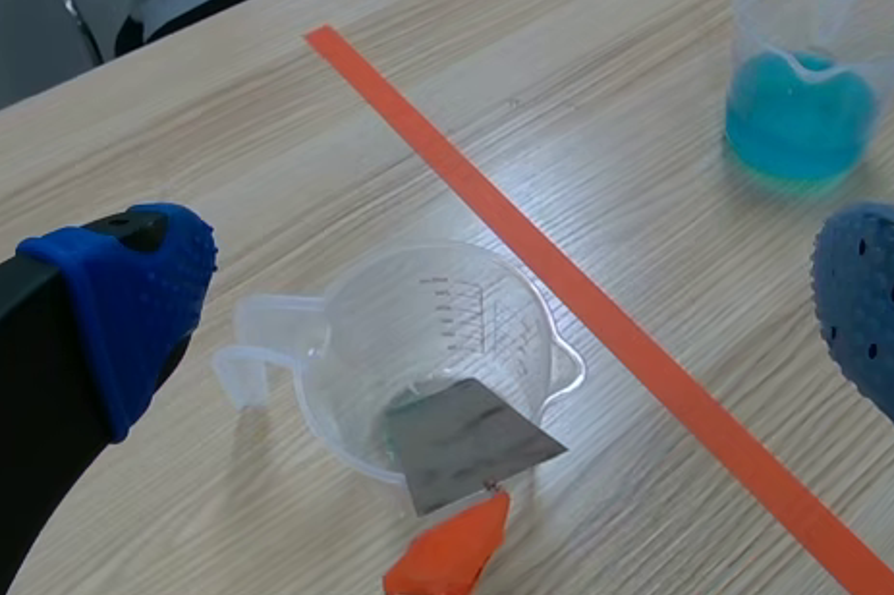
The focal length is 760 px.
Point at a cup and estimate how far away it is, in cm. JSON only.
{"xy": [827, 45], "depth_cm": 42.5}
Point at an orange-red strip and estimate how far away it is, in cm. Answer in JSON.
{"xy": [815, 526], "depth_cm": 30.5}
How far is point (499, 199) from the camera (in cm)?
42.1
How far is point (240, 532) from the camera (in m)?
0.315
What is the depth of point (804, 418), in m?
0.334
